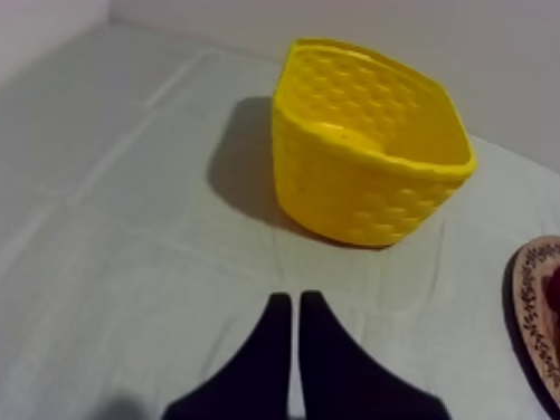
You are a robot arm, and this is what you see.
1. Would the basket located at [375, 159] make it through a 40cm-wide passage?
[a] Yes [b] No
a
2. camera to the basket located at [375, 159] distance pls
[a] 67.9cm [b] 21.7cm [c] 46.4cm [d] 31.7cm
d
